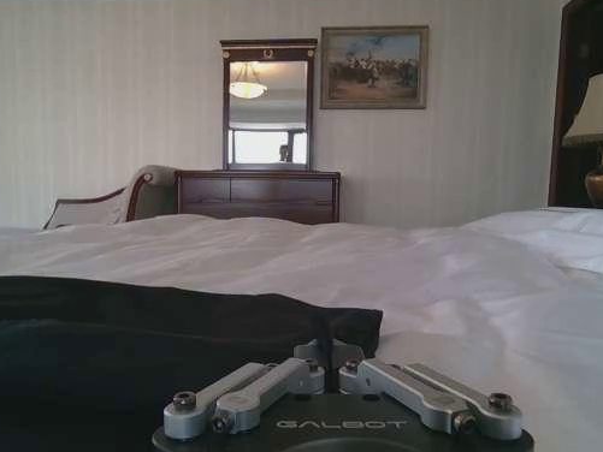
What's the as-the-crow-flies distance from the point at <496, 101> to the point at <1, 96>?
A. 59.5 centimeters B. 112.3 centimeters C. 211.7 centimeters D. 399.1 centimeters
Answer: D
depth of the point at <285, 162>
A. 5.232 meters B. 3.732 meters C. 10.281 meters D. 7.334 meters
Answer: B
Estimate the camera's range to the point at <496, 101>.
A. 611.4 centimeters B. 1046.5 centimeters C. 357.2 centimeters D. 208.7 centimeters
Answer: C
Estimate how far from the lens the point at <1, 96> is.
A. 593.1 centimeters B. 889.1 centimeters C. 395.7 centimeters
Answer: C
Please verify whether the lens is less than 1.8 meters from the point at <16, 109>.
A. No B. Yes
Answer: A
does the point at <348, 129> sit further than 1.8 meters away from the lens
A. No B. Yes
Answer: B
